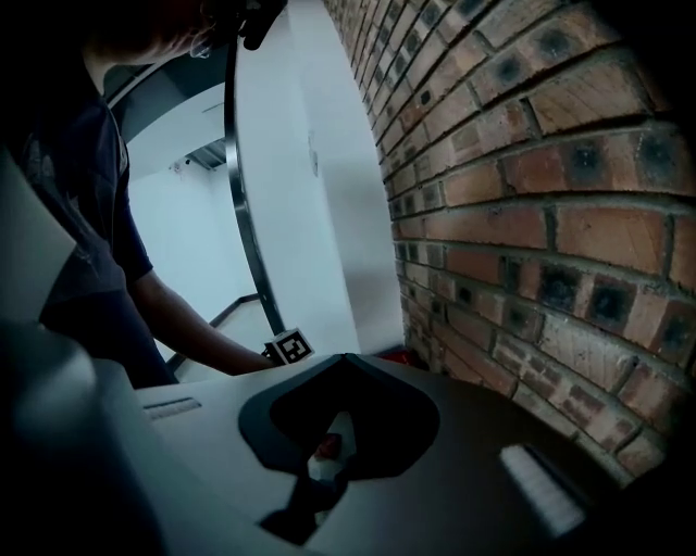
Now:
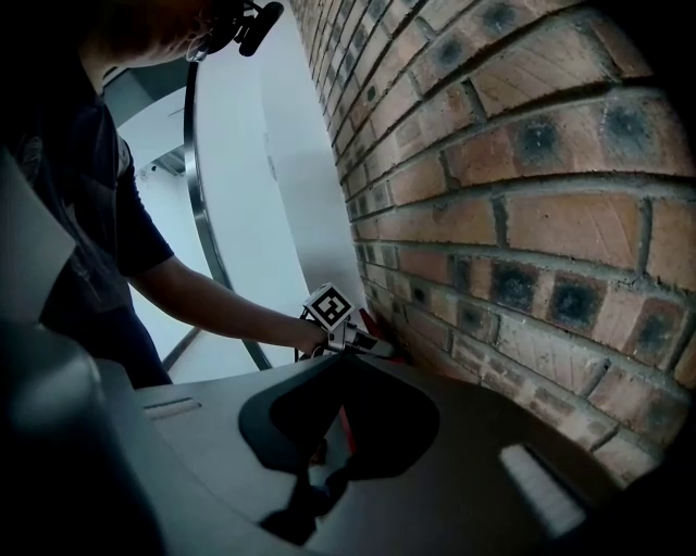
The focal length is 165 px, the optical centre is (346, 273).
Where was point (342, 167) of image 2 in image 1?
[387, 166]
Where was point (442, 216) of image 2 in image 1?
[496, 220]
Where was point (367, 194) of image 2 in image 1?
[415, 194]
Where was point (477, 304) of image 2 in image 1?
[525, 304]
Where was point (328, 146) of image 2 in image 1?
[373, 144]
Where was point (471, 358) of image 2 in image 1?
[512, 358]
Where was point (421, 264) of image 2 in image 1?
[470, 264]
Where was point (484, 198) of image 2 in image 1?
[537, 206]
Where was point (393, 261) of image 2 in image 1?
[439, 260]
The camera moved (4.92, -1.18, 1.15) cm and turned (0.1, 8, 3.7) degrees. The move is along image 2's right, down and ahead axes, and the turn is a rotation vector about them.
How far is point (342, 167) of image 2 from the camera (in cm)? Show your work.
Match in image 1: (387, 166)
Lens distortion: too large to triangulate
Depth by eye ≈ 42.1 cm
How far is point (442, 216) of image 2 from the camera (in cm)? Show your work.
Match in image 1: (496, 220)
Lens distortion: too large to triangulate
Depth by eye ≈ 18.3 cm
